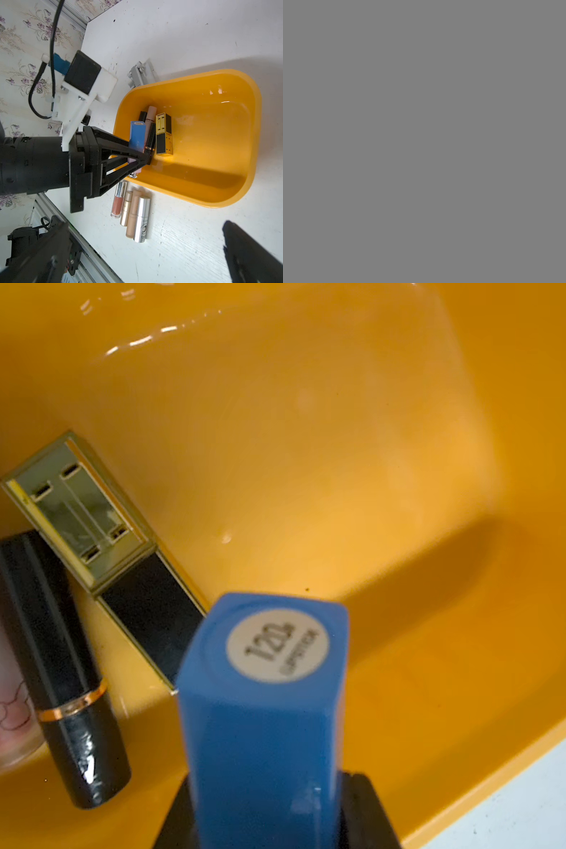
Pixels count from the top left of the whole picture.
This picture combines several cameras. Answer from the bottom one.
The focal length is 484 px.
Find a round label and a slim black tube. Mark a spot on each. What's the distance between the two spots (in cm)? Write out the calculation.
Round label: pixel (273, 652), depth ≈ 6.0 cm
Slim black tube: pixel (55, 657), depth ≈ 13.9 cm
Offset in the image plane ≈ 7.0 cm
Depth offset = 13.9 - 6.0 = 7.9 cm
Straight-line distance = sqrt(offset in the image plane^2 + depth offset^2) = sqrt(7.0^2 + 7.9^2) = 10.6 cm
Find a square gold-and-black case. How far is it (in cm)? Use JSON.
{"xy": [105, 538], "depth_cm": 13.7}
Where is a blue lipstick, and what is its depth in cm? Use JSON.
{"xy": [259, 696], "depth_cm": 5.6}
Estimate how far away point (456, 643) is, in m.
0.181
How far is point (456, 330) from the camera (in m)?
0.182
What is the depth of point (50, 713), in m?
0.140
